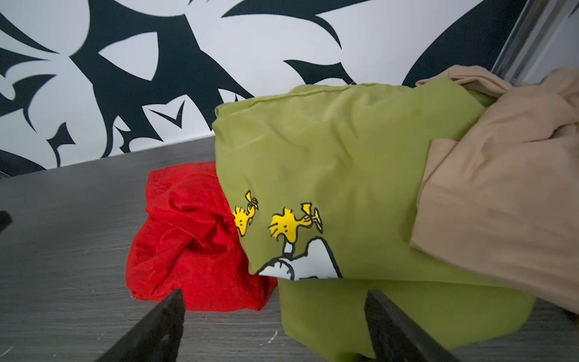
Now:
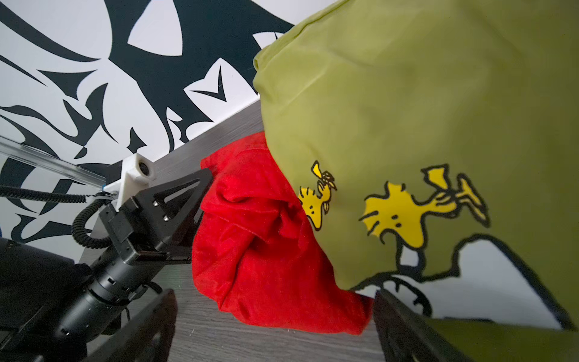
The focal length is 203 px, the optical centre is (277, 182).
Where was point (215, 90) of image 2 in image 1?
[174, 117]
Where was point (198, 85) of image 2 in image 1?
[158, 107]
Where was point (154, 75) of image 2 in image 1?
[115, 86]
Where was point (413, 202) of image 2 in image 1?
[294, 219]
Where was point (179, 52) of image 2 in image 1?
[149, 78]
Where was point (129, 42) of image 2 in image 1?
[101, 53]
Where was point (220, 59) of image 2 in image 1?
[185, 95]
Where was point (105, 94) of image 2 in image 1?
[46, 84]
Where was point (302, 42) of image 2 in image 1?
[253, 112]
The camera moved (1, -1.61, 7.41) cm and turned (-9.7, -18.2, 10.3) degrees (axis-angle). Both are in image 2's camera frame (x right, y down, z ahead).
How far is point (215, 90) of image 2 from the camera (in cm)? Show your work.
In image 1: (174, 117)
Lens distortion: small, but non-square pixels can throw off triangulation
Depth by eye: about 37.1 cm
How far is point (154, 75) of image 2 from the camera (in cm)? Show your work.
In image 1: (115, 86)
Lens distortion: small, but non-square pixels can throw off triangulation
Depth by eye: about 35.9 cm
